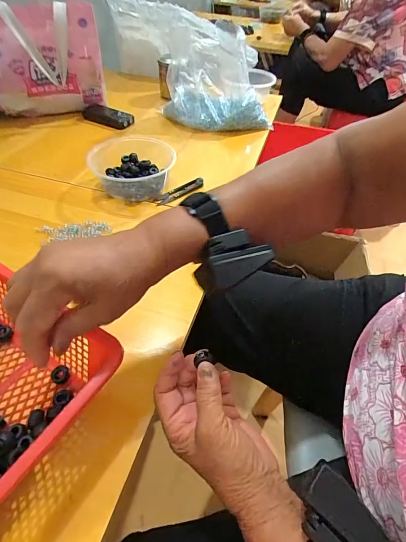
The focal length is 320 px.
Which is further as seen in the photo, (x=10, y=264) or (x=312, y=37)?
(x=312, y=37)

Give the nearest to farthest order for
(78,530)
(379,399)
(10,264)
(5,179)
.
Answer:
(78,530), (379,399), (10,264), (5,179)

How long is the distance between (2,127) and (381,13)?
1248 millimetres

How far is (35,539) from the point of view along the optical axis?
24.2cm

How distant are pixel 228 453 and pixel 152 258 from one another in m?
0.16

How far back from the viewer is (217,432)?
25.4 centimetres

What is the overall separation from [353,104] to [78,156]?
53.37 inches

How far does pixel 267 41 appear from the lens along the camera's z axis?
52.33 inches

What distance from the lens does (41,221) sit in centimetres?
49.1

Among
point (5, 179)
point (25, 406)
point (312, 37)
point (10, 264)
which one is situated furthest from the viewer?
point (312, 37)

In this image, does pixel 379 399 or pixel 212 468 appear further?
pixel 379 399

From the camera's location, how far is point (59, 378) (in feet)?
1.04

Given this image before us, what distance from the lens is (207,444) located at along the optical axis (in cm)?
25.3

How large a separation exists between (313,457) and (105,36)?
1.17 meters

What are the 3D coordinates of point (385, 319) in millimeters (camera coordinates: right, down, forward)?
(189, 50, 331)

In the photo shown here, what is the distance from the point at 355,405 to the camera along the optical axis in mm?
299

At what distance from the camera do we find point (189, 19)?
86.2 centimetres

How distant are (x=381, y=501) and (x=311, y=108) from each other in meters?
2.10

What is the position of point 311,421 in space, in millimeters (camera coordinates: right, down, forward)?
(141, 197, 417)

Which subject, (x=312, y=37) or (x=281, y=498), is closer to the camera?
(x=281, y=498)

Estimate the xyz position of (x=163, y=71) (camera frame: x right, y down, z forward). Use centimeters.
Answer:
(-9.9, -49.4, 79.3)

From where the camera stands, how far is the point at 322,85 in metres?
1.34

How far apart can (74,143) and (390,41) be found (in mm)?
1201
